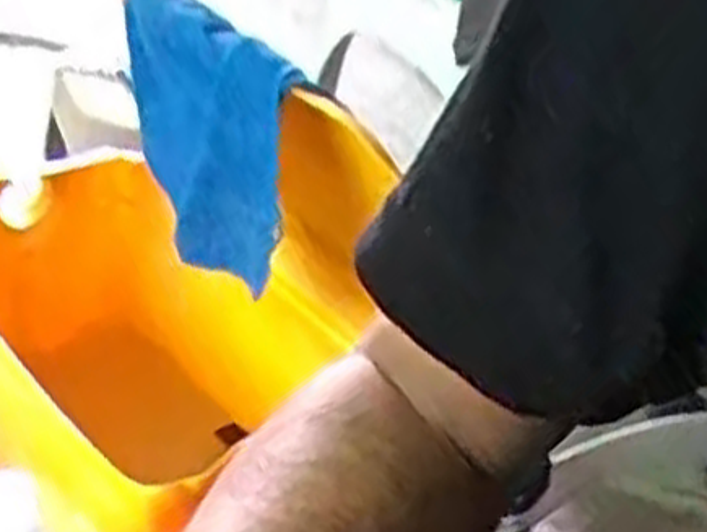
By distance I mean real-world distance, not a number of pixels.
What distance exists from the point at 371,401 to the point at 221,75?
1.201 feet

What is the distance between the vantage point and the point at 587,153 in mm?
325

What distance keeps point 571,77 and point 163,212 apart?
2.414 feet

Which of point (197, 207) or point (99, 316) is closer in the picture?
point (197, 207)

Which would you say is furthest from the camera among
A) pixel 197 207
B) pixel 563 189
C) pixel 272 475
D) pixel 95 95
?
pixel 95 95

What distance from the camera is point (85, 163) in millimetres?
969

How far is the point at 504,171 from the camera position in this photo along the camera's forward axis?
0.34 meters

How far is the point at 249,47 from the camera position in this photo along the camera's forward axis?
718 mm

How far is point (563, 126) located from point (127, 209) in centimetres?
71.8

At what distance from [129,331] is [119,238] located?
80 mm

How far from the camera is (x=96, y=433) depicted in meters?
1.02

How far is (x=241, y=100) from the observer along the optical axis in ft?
2.33

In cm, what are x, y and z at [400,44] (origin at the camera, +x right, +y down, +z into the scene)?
(3.6, -17.0, 97.9)

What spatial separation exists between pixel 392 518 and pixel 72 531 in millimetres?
388

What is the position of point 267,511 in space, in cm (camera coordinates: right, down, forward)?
(-2.5, 7.1, 35.7)

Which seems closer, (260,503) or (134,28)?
(260,503)

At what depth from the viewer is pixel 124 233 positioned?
3.317 ft

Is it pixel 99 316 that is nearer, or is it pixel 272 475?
pixel 272 475

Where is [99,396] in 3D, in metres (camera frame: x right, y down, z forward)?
(-0.210, 0.108, 1.023)

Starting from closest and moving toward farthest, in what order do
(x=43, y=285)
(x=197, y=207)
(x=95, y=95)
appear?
(x=197, y=207) → (x=43, y=285) → (x=95, y=95)

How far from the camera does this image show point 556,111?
1.067 feet

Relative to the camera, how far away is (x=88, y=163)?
3.189 ft

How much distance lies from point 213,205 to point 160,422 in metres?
0.38
